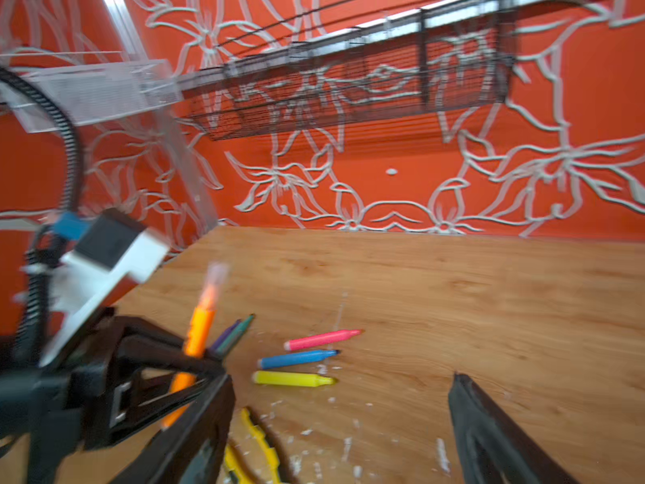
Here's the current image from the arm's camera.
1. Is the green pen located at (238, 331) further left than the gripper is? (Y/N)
Y.
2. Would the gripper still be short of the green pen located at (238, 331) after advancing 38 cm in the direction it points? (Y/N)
N.
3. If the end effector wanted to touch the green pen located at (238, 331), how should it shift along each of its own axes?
Left 17.6 cm, down 26.5 cm and forward 28.9 cm.
